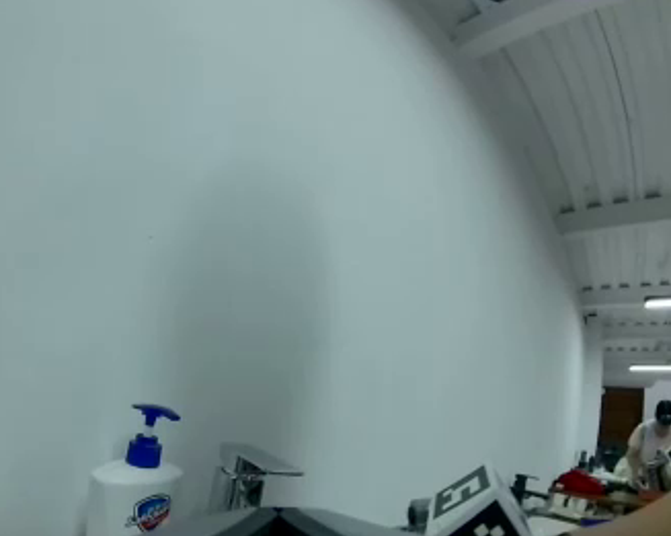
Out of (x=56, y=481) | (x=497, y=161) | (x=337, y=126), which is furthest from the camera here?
(x=497, y=161)

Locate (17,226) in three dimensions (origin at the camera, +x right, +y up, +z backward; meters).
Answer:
(-0.297, 0.062, -0.211)

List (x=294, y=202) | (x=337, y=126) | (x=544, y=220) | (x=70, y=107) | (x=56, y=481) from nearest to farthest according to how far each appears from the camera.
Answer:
(x=56, y=481) < (x=70, y=107) < (x=294, y=202) < (x=337, y=126) < (x=544, y=220)

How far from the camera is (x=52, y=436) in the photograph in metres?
0.18

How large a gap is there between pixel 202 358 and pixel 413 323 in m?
0.43

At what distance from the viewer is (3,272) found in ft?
0.63

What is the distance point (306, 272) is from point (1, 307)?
374 millimetres

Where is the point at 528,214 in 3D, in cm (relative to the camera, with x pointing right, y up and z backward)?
(99.5, 30.8, -158.3)

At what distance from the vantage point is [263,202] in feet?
1.40

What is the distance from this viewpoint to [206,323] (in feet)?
1.08

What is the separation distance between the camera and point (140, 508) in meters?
0.16

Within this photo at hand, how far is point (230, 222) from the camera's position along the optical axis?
38.3 centimetres

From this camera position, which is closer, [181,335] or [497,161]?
[181,335]

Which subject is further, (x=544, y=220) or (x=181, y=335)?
(x=544, y=220)

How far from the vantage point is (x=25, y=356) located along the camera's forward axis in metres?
0.19

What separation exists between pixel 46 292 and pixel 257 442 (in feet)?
0.98

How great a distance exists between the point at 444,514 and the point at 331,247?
1.283ft

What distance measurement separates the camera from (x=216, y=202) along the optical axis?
1.234ft

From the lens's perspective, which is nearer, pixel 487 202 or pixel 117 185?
pixel 117 185

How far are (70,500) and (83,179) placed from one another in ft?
1.11

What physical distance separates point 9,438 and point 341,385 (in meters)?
0.43

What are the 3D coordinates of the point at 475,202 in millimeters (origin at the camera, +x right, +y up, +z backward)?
(446, 220, -1014)

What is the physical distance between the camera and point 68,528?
0.523 ft
